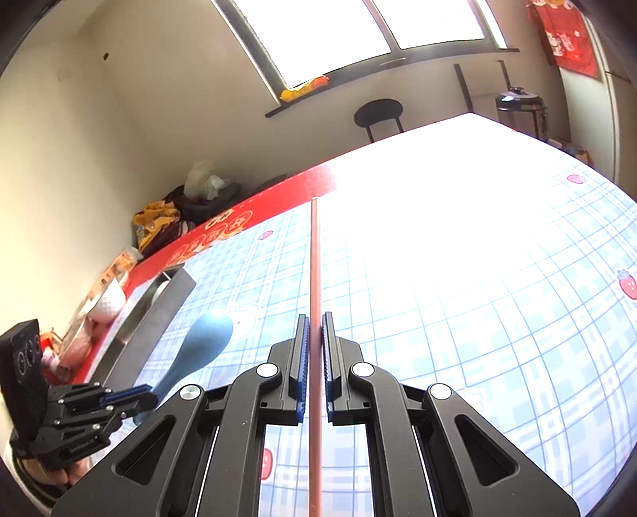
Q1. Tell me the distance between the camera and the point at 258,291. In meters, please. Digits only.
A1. 0.268

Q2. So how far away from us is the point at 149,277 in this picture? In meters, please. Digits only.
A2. 0.567

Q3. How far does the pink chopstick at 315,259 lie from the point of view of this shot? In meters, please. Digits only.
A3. 0.150

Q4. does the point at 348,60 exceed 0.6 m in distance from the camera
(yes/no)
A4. yes

